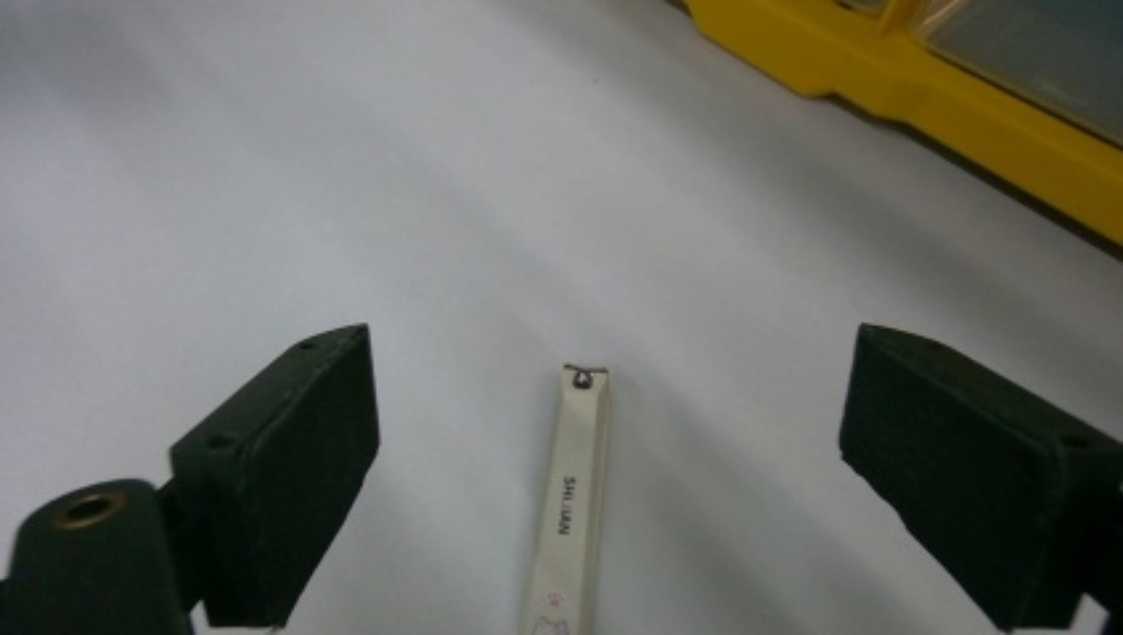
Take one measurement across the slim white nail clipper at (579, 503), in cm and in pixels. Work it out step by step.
Actual span ≈ 1.1 cm
Endpoints: (547, 499), (599, 507)
Span in pixels = √((599 - 547)² + (507 - 499)²) = 53 px
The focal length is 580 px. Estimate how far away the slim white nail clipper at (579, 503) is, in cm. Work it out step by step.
Distance from the camera = focal length × actual span / span in pixels = 580 × 1.1 / 53 = 12.0 cm
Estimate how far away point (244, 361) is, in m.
0.148
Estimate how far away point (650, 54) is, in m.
0.208
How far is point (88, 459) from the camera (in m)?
0.136
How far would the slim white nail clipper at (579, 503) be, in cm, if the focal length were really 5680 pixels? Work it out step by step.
Distance from the camera = focal length × actual span / span in pixels = 5680 × 1.1 / 53 = 117.9 cm
